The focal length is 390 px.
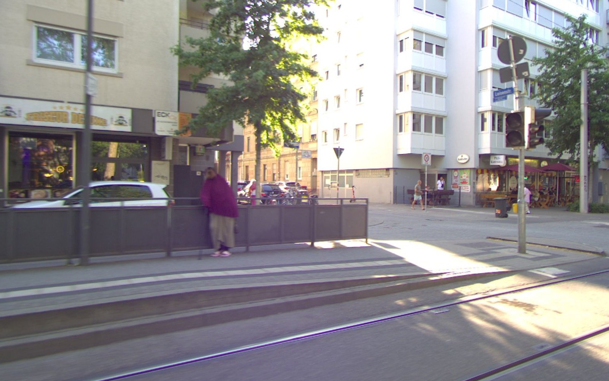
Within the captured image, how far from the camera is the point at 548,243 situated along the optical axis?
31.7 feet

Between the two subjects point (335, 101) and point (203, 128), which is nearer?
point (203, 128)

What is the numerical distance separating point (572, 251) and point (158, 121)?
12278 mm

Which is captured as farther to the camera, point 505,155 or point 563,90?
point 505,155

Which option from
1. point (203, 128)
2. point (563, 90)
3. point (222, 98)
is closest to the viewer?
point (222, 98)

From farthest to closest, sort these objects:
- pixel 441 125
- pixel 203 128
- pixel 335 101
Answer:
pixel 335 101 → pixel 441 125 → pixel 203 128

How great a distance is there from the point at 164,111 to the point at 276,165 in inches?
1155

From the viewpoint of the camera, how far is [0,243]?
17.3ft

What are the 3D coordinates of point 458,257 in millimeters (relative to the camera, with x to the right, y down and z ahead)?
(2937, 1234, 7497)

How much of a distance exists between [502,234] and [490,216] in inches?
278

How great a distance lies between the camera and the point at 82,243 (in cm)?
574

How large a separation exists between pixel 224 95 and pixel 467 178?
65.5 feet

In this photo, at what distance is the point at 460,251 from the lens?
837 centimetres

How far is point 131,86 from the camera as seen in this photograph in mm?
14142

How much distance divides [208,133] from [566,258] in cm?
1079

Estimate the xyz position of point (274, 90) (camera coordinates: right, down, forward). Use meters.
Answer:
(-0.92, -2.93, 11.79)

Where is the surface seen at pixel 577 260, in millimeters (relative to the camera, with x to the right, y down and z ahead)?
(5529, 1353, 7969)

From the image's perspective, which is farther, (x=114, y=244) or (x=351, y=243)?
(x=351, y=243)

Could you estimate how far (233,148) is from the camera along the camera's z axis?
65.8 ft

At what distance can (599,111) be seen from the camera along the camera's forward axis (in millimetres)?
22439

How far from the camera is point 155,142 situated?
14628 mm

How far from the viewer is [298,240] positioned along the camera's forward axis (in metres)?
8.03

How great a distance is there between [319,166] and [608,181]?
25.8 meters
